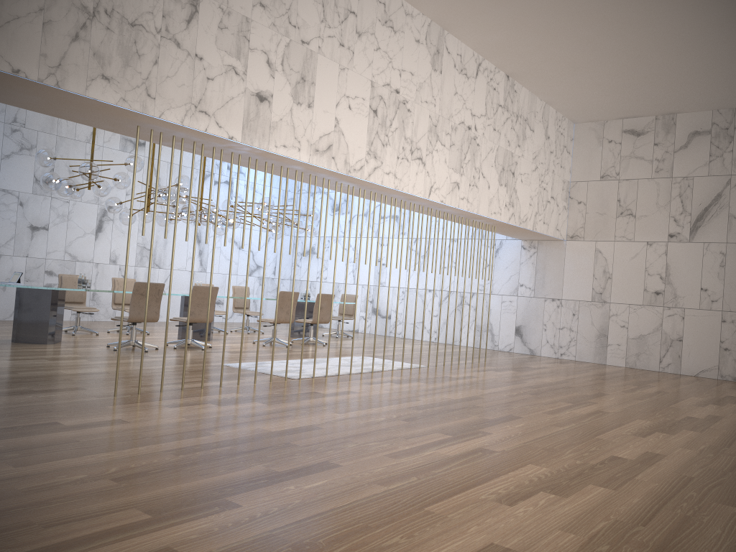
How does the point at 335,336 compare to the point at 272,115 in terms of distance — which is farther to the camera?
the point at 335,336

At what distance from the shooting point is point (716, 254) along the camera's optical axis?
11.8 meters

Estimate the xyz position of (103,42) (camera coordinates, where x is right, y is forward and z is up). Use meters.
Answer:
(-2.15, 5.18, 1.90)

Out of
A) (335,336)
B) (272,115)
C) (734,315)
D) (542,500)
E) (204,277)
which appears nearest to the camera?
(542,500)

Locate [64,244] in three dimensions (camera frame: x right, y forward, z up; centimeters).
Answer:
(-624, 1310, 64)

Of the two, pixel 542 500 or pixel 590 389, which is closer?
pixel 542 500

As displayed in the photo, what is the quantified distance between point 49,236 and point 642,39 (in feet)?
37.1

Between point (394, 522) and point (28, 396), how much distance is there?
12.5 feet

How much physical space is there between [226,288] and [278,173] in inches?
355

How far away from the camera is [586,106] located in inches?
485

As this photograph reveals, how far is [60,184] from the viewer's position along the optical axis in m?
9.07

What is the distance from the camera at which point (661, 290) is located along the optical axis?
40.3 feet

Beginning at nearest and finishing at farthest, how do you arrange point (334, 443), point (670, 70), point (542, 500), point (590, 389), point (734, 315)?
point (542, 500) < point (334, 443) < point (590, 389) < point (670, 70) < point (734, 315)

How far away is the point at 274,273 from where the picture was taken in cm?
1786

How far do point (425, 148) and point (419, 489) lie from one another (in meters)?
6.15

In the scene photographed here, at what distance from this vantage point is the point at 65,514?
115 inches

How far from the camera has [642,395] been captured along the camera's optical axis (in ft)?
28.2

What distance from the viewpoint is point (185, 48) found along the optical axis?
19.1ft

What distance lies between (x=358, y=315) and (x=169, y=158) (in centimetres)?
609

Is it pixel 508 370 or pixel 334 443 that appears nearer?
pixel 334 443

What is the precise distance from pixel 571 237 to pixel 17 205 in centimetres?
1114

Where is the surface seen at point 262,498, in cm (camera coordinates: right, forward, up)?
(-55, 333, -116)

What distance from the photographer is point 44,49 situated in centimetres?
482
